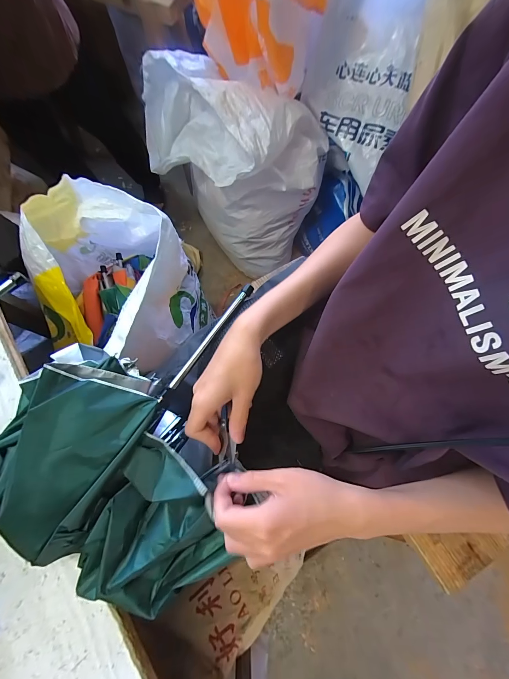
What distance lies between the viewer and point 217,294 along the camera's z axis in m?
1.198

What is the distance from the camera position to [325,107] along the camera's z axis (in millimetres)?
880

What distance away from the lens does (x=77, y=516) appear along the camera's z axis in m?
0.266

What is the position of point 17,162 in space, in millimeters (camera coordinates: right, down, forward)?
(-857, -641, 1025)

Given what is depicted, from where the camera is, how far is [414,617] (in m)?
0.936

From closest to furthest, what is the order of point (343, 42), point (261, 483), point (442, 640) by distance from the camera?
point (261, 483), point (343, 42), point (442, 640)

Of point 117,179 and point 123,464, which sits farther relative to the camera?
point 117,179

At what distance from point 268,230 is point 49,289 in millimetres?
738

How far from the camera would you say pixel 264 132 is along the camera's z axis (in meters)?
0.778

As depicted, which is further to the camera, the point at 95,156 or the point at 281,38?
the point at 95,156

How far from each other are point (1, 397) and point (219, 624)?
1.774ft

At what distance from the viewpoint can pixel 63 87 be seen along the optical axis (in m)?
0.752

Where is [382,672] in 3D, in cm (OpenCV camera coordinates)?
(40.3, 105.0, 89.3)

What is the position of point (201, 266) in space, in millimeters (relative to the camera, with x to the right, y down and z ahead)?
(-232, -321, 1243)

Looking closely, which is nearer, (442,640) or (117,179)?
(442,640)

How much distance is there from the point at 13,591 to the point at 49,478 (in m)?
0.166

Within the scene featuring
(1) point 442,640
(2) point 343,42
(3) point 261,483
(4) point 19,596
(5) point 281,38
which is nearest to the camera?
(3) point 261,483

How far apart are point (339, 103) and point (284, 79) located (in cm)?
19.6

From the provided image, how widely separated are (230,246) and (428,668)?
157.1cm

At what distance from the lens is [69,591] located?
1.014ft

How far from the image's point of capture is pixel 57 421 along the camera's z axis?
0.839 feet

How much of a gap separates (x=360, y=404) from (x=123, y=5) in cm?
130.1

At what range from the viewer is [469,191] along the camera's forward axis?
19.1 cm
